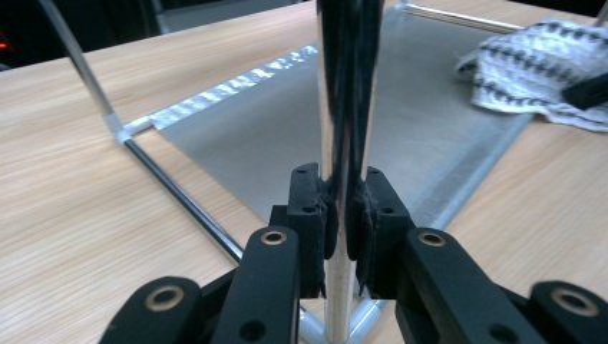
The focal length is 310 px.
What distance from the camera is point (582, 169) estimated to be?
9.20 inches

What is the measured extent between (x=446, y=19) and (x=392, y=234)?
531 mm

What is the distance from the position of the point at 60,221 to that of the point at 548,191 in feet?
1.135

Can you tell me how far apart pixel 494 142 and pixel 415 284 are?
0.244 meters

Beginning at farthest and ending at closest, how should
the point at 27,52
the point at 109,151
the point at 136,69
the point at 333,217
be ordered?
the point at 27,52
the point at 136,69
the point at 109,151
the point at 333,217

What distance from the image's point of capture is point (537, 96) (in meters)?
0.307

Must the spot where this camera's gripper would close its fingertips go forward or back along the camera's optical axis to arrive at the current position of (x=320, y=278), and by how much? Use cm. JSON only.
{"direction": "back", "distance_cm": 3.0}

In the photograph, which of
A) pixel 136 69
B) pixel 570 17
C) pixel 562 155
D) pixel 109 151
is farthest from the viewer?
pixel 570 17

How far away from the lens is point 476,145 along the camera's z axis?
25.9 centimetres

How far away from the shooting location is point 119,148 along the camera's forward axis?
279mm

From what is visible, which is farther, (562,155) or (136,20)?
(136,20)

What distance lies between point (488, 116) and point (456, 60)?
125 mm

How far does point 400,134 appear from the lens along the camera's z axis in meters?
0.276

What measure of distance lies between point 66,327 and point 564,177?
335mm

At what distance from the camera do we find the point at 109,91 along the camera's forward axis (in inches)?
14.22

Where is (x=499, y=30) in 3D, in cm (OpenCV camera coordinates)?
(28.3, -20.5, 44.7)

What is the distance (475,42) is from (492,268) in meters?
0.361

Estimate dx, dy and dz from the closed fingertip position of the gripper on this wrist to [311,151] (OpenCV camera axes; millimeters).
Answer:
(-4, -20, 152)

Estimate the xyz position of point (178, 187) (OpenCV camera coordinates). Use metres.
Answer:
(-0.096, 0.011, 0.236)

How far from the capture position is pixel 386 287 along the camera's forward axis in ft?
0.262

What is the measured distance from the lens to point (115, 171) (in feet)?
0.839

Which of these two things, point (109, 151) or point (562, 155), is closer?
point (562, 155)

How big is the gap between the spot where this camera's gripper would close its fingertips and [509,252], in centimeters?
14.3

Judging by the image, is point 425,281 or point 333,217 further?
point 333,217

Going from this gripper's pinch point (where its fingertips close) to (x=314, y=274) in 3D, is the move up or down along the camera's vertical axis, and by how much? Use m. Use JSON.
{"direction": "down", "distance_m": 0.025}

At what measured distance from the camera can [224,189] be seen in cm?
23.4

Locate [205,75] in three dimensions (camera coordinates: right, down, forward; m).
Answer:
(-0.121, -0.120, 0.382)
